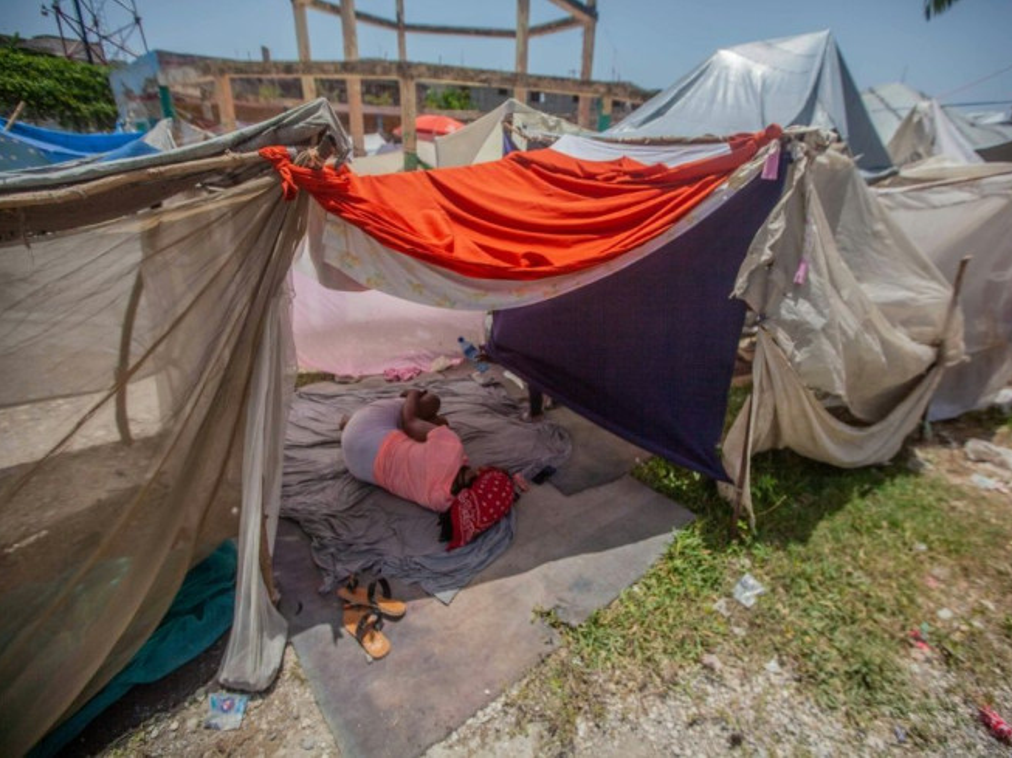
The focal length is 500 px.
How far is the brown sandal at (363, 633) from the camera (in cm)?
236.3
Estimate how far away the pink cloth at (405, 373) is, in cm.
499.6
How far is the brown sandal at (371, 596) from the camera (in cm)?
251.8
